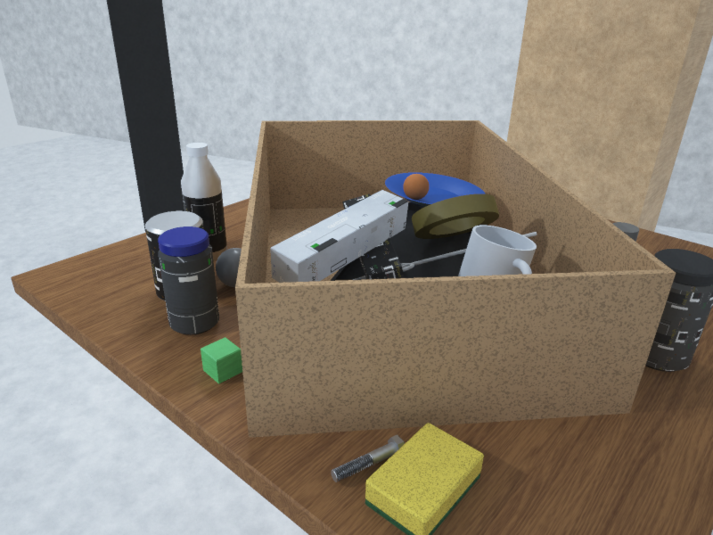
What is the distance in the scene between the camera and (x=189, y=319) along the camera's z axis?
685mm

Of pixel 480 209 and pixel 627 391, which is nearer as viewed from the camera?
pixel 627 391

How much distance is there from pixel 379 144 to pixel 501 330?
59.4 centimetres

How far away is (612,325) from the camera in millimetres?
537

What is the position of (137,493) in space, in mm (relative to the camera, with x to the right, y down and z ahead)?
(-600, 620, 1532)

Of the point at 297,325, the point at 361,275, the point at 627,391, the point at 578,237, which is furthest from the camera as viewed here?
the point at 361,275

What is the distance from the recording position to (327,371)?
52.4 cm

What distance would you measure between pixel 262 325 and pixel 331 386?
95mm

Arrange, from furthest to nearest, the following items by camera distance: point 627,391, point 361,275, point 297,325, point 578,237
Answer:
1. point 361,275
2. point 578,237
3. point 627,391
4. point 297,325

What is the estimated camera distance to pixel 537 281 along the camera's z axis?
50.3 centimetres

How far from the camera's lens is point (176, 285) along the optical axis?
2.176 feet

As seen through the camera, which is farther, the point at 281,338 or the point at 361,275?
the point at 361,275

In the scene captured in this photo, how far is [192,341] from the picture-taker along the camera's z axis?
69.0 centimetres

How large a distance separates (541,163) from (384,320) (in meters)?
1.46

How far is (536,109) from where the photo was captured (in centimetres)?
174.3

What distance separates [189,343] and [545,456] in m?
0.42

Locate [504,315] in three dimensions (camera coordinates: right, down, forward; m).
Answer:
(0.136, 0.044, 0.516)

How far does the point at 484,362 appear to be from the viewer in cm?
54.0

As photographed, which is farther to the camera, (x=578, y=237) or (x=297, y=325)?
(x=578, y=237)

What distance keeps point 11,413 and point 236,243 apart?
1.35 metres

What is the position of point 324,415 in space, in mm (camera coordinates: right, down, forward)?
(-31, 145, 549)

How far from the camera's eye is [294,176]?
41.16 inches

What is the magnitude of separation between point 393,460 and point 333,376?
93 millimetres
